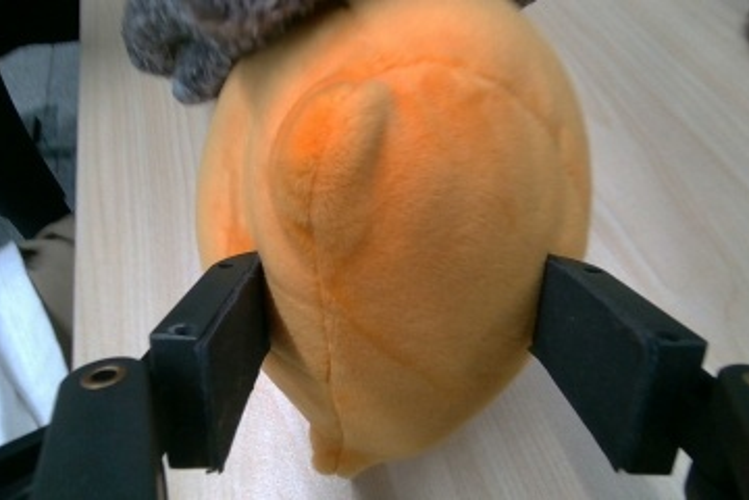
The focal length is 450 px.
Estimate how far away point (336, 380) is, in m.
0.084
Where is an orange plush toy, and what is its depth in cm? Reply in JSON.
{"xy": [392, 173], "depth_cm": 7.3}
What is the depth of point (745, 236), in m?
0.181
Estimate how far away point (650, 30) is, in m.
0.250
